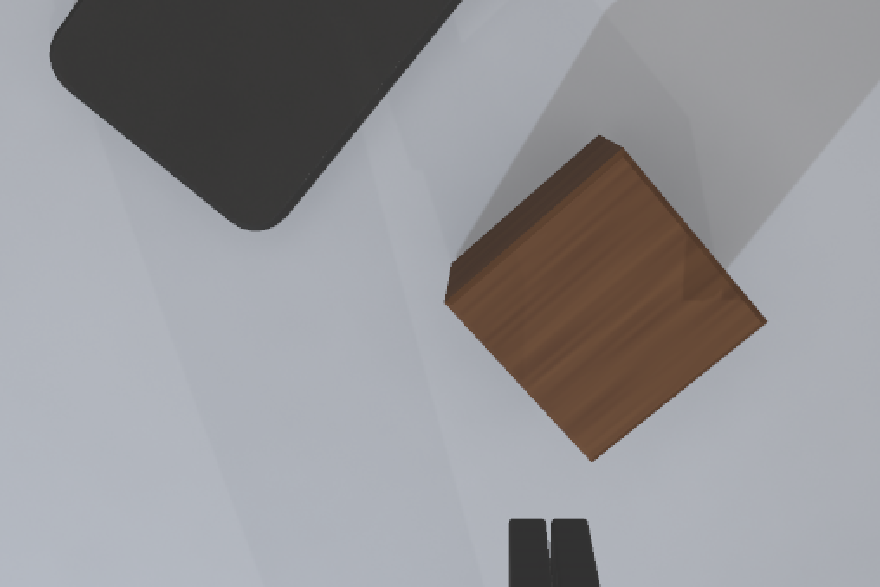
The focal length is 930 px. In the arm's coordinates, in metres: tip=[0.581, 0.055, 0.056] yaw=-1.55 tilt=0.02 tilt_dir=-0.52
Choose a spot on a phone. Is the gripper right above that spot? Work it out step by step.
Phone: pixel (264, 37)
Where the gripper would land: (527, 413)
Offset right in the image: about -0.067 m
Offset up in the image: about 0.100 m
Image right, in the arm's axes = (cos(yaw), sin(yaw)) = (cos(-1.55), sin(-1.55)) = (0.021, -1.000)
Image up, in the arm's axes = (-sin(yaw), cos(yaw)) = (1.000, 0.021)
Move = offset right * image right + offset up * image up = -0.067 * (0.021, -1.000) + 0.100 * (1.000, 0.021) = (0.099, 0.069) m
Goal = tip + move = (0.581, 0.055) + (0.099, 0.069) = (0.680, 0.124) m
Distance to move = sqrt(0.099^2 + 0.069^2) = 0.121 m
Lined up (within 0.02 m)? 0.121 >= 0.02, so no
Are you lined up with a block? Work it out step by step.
Block: pixel (600, 298)
Where the gripper would land: (527, 413)
Offset right in the image: about 0.013 m
Offset up in the image: about 0.045 m
Image right, in the arm's axes = (cos(yaw), sin(yaw)) = (cos(-1.55), sin(-1.55)) = (0.021, -1.000)
Image up, in the arm's axes = (-sin(yaw), cos(yaw)) = (1.000, 0.021)
Move = offset right * image right + offset up * image up = 0.013 * (0.021, -1.000) + 0.045 * (1.000, 0.021) = (0.045, -0.012) m
Goal = tip + move = (0.581, 0.055) + (0.045, -0.012) = (0.626, 0.043) m
Distance to move = sqrt(0.045^2 + (-0.012)^2) = 0.047 m
Lined up (within 0.02 m)? 0.047 >= 0.02, so no
